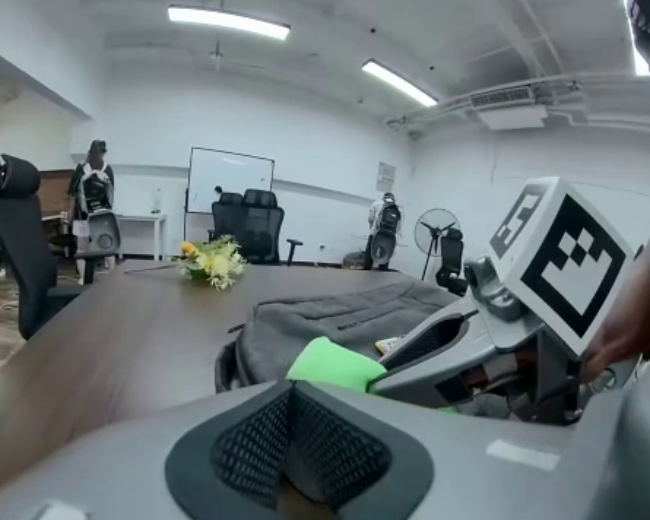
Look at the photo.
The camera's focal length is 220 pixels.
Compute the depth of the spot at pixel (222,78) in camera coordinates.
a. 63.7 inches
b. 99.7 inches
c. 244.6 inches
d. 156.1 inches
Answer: b.
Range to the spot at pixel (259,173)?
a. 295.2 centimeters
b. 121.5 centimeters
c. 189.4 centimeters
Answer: a.
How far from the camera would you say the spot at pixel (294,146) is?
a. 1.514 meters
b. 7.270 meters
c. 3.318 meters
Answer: c.
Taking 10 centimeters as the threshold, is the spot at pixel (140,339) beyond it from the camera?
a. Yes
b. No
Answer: a.
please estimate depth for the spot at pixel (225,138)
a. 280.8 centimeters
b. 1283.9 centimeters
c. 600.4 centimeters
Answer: a.
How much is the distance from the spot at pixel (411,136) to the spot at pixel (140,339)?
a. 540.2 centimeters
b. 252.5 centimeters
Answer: a.
